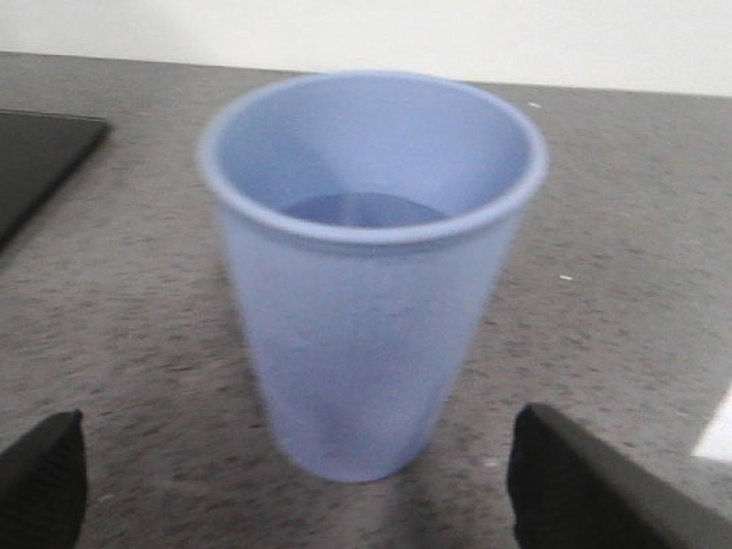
(1) Measure the width of the light blue cup from the image. Report lengths in cm. Leave out the unit.
Solution: 7.4
(2) What is the depth value of the light blue cup? Report lengths in cm. Leave out the unit.
Solution: 13.6
(3) What is the real-world size of the light blue cup at its longest? Report lengths in cm. Leave out the unit.
Solution: 10.7
